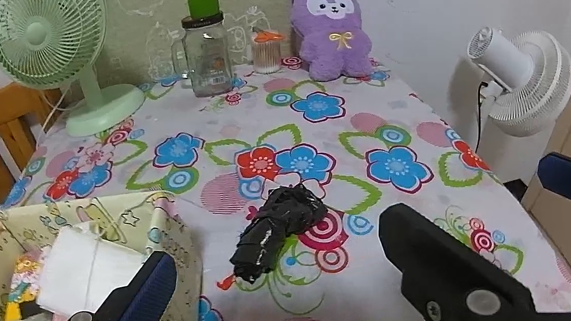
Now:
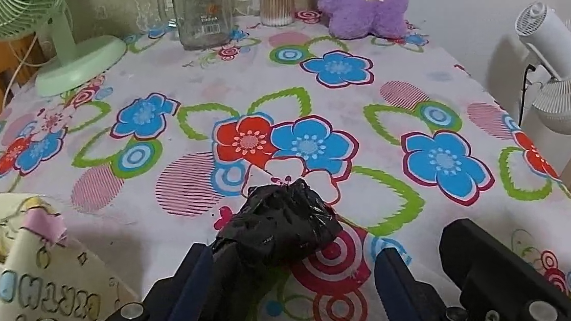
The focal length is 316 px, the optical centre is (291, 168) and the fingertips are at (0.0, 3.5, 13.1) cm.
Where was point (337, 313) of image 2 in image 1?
[329, 260]
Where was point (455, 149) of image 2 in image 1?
[405, 157]
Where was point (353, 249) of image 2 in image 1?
[336, 223]
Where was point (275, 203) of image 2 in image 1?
[286, 197]
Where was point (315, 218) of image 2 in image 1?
[311, 204]
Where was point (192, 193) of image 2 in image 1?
[227, 199]
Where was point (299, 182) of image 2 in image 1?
[299, 185]
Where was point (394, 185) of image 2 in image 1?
[361, 184]
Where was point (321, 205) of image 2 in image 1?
[314, 197]
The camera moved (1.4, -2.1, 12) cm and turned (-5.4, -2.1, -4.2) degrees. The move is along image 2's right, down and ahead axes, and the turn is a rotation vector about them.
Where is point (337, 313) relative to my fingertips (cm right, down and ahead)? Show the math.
In image 1: (329, 260)
Lens distortion: too large to triangulate
Depth by eye ~ 15.9 cm
Right of the camera ~ 2.5 cm
Down from the camera ~ 7.9 cm
Offset = (right, down, depth) - fingertips = (2.5, 7.9, 15.9) - (0.0, 3.5, 13.1) = (2.5, 4.4, 2.8) cm
Between the fingers? no
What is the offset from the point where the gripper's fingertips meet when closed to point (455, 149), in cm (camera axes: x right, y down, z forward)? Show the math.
In image 1: (405, 157)
Lens distortion: too large to triangulate
Depth by eye ~ 24.9 cm
Right of the camera ~ 14.4 cm
Down from the camera ~ -1.7 cm
Offset = (right, down, depth) - fingertips = (14.4, -1.7, 24.9) - (0.0, 3.5, 13.1) = (14.4, -5.2, 11.8) cm
Between the fingers? no
